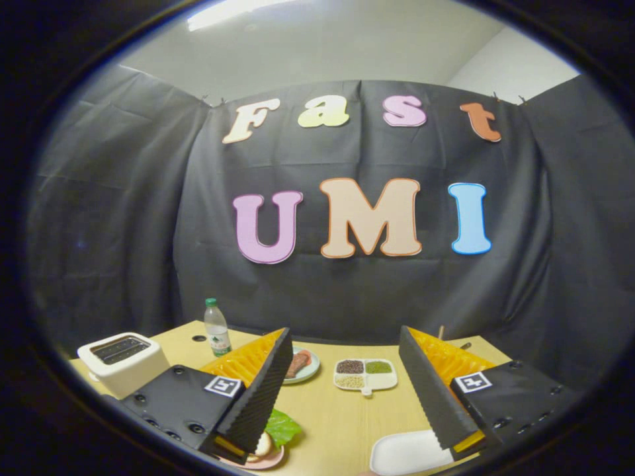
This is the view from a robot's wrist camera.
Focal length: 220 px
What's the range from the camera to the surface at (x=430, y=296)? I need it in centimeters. It's roughly 65.5cm from the lens.
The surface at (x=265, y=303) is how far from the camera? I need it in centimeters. 80.4cm.
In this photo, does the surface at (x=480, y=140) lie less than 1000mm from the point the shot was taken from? yes
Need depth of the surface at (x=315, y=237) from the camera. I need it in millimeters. Maybe 762mm.
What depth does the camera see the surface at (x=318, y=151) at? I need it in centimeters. 77.2cm, roughly.
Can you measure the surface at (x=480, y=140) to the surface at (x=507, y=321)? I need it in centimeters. roughly 86.8cm
